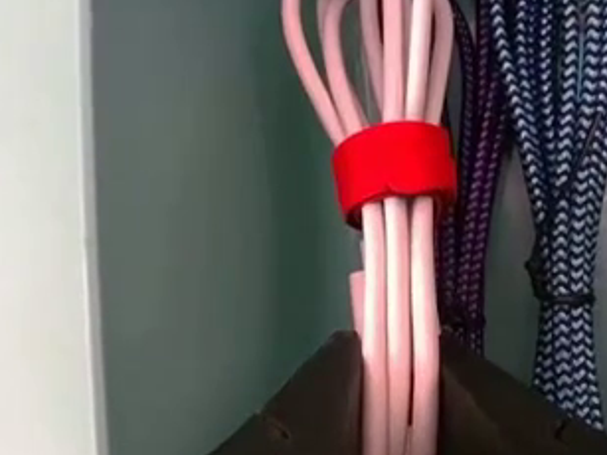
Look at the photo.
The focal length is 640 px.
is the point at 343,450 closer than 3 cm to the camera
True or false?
false
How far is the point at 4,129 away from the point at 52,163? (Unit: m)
0.022
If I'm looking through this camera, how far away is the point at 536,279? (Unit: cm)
13.8
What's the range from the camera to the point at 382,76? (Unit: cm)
10.9
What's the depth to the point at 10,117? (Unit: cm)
20.7
